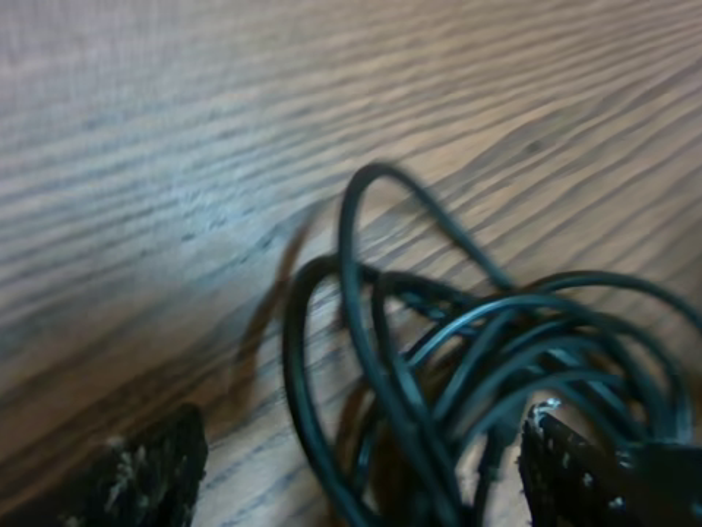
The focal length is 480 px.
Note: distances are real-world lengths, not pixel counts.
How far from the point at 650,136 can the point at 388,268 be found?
4.92 inches

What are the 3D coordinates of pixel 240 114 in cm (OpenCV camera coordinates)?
(-3.0, -4.0, 12.9)

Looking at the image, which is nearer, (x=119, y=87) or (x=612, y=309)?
(x=119, y=87)

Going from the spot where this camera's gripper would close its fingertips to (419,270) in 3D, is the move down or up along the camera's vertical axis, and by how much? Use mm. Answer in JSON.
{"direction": "up", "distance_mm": 32}

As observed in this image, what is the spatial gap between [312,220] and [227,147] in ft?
0.096

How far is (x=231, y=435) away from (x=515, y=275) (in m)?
0.097

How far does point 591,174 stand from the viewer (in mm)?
168

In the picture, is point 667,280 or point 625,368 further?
point 667,280

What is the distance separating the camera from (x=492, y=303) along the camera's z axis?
130 millimetres

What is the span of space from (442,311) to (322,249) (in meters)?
0.040

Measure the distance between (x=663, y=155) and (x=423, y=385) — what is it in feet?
0.449

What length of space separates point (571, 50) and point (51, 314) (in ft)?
0.604

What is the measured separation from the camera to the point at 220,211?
0.124m

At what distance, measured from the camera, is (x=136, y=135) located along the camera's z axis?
0.120m

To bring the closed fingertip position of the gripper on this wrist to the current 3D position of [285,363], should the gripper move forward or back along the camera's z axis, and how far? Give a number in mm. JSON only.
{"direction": "forward", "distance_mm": 28}

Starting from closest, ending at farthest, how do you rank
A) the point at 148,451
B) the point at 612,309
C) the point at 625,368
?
the point at 148,451, the point at 625,368, the point at 612,309

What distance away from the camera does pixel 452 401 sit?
12.5 cm

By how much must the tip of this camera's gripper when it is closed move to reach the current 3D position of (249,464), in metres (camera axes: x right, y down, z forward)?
(-0.028, 0.017, 0.025)

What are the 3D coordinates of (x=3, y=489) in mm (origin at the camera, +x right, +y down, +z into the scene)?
(-74, 48, 103)

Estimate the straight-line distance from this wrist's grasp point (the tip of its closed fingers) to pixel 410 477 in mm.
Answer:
46

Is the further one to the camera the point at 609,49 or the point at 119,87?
the point at 609,49

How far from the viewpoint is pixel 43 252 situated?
0.111 meters

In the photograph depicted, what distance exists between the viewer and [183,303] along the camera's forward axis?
119 millimetres

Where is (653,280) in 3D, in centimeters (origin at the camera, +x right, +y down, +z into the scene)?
(11.3, 0.6, 17.2)

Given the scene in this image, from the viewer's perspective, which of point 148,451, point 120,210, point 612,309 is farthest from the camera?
point 612,309

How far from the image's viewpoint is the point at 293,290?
0.419 ft

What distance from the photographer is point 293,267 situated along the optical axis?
129mm
